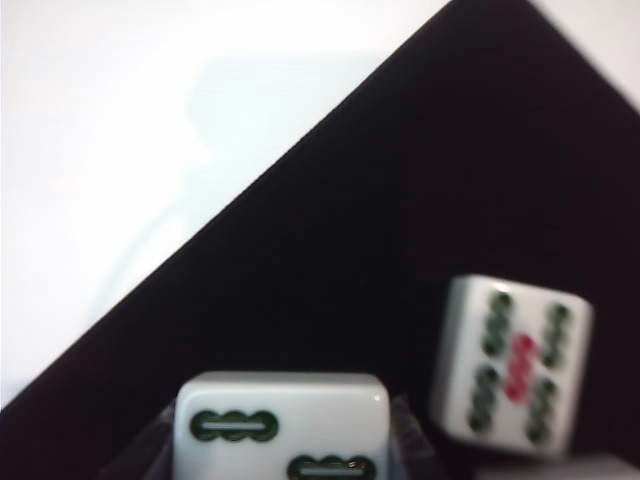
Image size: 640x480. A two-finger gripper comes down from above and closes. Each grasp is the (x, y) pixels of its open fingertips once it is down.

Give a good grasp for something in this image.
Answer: [[397, 335], [588, 377]]

